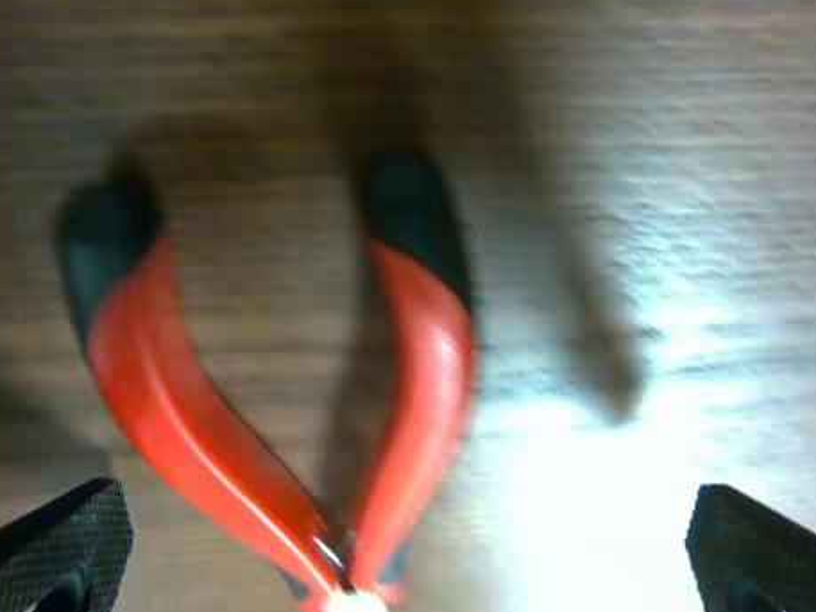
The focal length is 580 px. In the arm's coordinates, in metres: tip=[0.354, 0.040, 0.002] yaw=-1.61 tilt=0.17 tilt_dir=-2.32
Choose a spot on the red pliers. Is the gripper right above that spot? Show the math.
Red pliers: at (188, 433)
Going straight down, the gripper lands at: (407, 513)
Error right in the picture: about -0.030 m
Error up in the picture: about 0.021 m
Picture right, in the arm's axes = (cos(yaw), sin(yaw)) = (cos(-1.61), sin(-1.61)) = (-0.039, -0.999)
Picture up, in the arm's axes = (-sin(yaw), cos(yaw)) = (0.999, -0.039)
Move = error right * picture right + error up * picture up = -0.030 * (-0.039, -0.999) + 0.021 * (0.999, -0.039) = (0.022, 0.029) m
Target = tip + move = (0.354, 0.040) + (0.022, 0.029) = (0.376, 0.069) m
Length of the move = sqrt(0.022^2 + 0.029^2) = 0.036 m
Lined up (within 0.02 m)? 0.036 >= 0.02, so no
